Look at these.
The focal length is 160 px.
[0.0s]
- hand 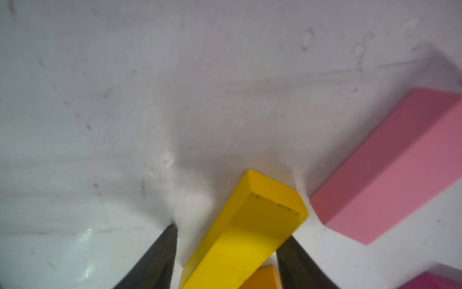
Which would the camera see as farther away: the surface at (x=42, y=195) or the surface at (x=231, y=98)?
The surface at (x=42, y=195)
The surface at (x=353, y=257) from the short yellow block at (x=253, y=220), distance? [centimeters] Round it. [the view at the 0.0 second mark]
9 centimeters
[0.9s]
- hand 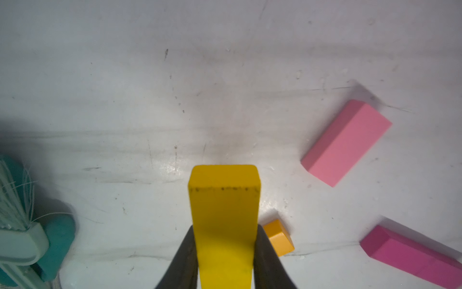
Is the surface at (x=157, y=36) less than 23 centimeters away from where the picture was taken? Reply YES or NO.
YES
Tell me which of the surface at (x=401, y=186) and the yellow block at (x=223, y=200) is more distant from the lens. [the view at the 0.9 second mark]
The surface at (x=401, y=186)
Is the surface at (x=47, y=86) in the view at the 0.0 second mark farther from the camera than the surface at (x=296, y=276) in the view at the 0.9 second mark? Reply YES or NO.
NO
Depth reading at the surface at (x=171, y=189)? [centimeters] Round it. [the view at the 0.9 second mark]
15 centimeters
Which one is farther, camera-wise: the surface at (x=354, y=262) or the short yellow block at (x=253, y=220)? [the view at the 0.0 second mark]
The surface at (x=354, y=262)
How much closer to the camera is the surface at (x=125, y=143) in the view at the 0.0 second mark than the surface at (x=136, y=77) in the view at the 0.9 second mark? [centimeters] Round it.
5 centimeters
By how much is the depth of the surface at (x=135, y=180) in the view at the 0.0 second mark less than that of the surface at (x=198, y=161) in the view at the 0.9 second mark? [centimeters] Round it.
6 centimeters
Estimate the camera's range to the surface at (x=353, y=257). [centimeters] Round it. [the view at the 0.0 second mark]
10 centimeters
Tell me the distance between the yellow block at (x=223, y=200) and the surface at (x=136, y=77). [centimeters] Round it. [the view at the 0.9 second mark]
11 centimeters
